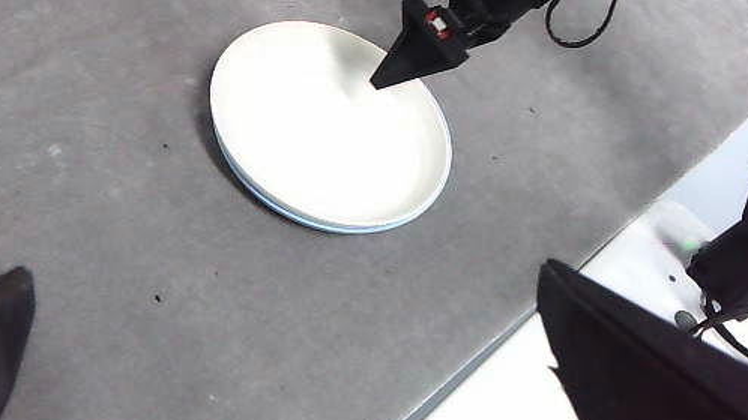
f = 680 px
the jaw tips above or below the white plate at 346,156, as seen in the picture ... below
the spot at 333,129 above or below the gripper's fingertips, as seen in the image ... above
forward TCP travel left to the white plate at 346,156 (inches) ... 15.6
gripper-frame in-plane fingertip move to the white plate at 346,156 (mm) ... right 45, down 149
